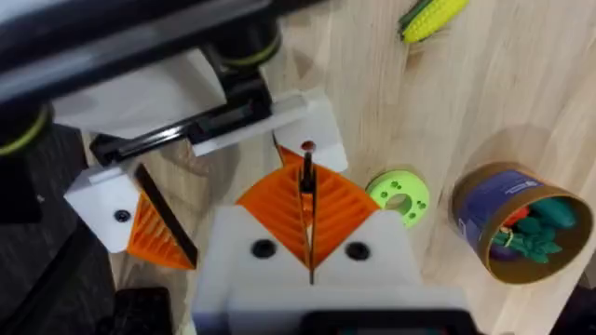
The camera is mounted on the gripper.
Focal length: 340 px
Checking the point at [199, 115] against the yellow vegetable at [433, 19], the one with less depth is the point at [199, 115].
